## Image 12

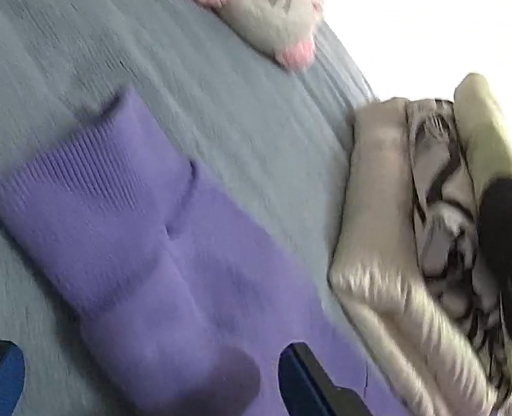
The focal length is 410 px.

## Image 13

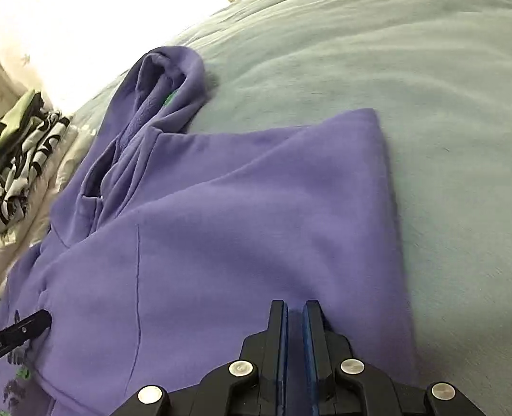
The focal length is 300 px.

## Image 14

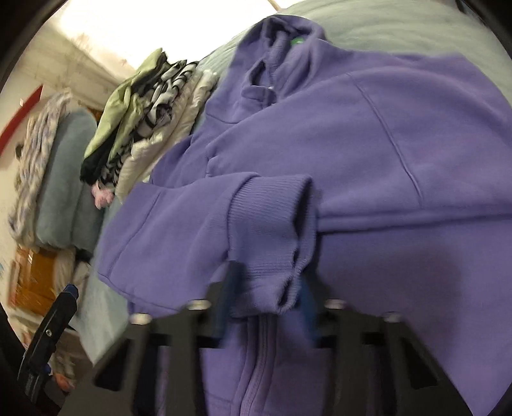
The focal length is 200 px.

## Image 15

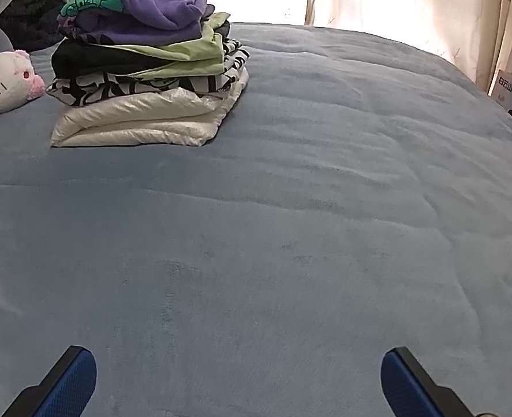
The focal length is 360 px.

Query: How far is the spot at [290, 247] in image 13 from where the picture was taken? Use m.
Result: 0.151
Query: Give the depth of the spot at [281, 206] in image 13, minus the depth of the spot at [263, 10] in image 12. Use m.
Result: -0.231
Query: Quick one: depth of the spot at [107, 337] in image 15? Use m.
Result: 0.352
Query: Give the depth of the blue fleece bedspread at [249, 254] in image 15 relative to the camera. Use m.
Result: 0.459
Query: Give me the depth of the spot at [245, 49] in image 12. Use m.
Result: 0.392
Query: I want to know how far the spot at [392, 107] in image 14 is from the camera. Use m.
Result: 0.103
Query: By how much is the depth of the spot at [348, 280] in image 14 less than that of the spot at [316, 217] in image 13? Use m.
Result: 0.067
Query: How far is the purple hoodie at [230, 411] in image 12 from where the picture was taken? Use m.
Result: 0.150
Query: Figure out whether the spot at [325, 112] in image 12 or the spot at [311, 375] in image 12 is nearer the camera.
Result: spot at [311, 375] in image 12
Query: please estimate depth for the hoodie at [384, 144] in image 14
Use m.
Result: 0.100
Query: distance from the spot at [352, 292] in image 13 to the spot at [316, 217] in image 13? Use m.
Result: 0.048
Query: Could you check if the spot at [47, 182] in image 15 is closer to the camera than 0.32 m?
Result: No.
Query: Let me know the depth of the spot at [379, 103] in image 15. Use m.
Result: 0.889
